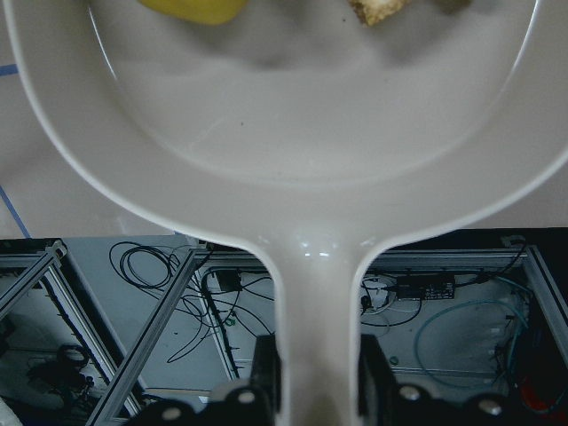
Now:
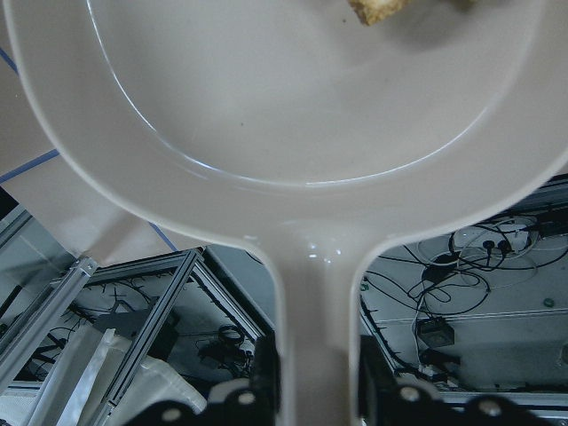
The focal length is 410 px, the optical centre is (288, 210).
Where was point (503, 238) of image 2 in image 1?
[366, 293]
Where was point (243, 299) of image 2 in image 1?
[97, 317]
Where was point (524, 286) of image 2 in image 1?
hidden
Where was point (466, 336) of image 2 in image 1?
hidden
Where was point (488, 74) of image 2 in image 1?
[384, 93]
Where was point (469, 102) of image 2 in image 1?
[363, 114]
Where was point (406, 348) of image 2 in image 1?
hidden
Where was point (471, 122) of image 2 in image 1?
[362, 132]
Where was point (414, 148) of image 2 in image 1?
[307, 144]
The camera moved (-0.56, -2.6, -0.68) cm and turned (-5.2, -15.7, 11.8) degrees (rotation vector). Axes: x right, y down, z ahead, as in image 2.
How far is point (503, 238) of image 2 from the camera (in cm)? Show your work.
Match in image 1: (366, 293)
Lens distortion: small
Without the rotation = (366, 293) rotated by (5.2, 15.7, -11.8) degrees = (503, 230)
Shift in y = 230 - 238 = -8 px, too small to triangulate
Depth ~ 133.2 cm
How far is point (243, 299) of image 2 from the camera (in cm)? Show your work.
Match in image 1: (97, 317)
Lens distortion: small
Without the rotation = (97, 317) rotated by (5.2, 15.7, -11.8) degrees = (242, 294)
Shift in y = 294 - 299 = -5 px, too small to triangulate
Depth ~ 217.0 cm
